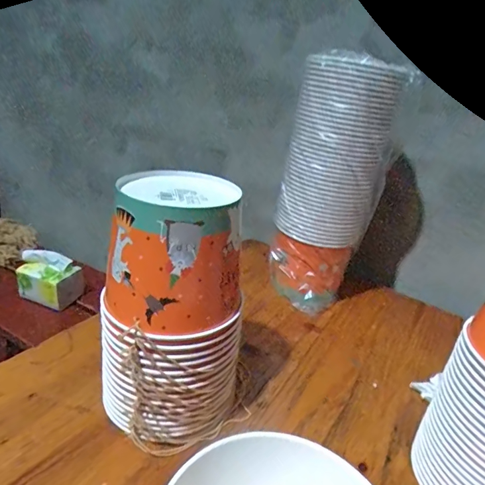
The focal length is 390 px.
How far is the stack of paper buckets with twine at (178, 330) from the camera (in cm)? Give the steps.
Endpoints: (166, 170), (166, 455)
Real span ≈ 33.3 cm
Apparent span = 455 - 170 = 285 px
Distance from the camera = focal length × real span / apparent span = 390 × 33.3 / 285 = 45.6 cm
